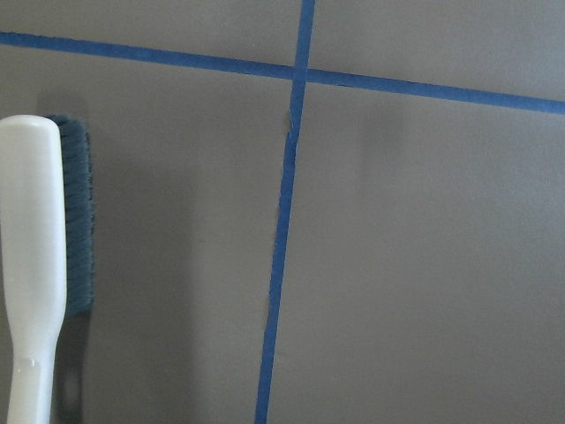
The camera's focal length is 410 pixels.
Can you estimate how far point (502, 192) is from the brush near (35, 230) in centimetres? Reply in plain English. 35.0 centimetres
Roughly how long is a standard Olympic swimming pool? 50 metres
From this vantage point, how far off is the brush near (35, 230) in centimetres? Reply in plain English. That's 26.7 centimetres.
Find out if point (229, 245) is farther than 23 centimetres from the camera yes
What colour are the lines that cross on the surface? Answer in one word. Blue
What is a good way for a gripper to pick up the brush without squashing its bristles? Grip it by the handle
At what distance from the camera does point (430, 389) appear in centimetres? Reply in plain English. Looks like 34.8 centimetres.
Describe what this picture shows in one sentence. A white-handled brush with blue bristles lies at the left of a grey surface marked with crossing blue lines.
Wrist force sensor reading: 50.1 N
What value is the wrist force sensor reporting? 50.1 N
